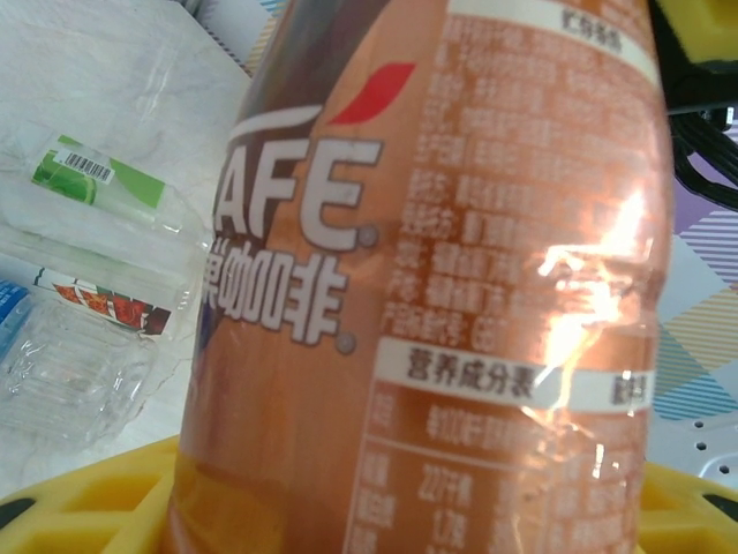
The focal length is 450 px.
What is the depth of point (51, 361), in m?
0.27
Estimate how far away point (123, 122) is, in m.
0.44
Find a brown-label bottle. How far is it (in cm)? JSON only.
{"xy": [423, 372], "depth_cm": 4.6}
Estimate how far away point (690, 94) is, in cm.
9.6
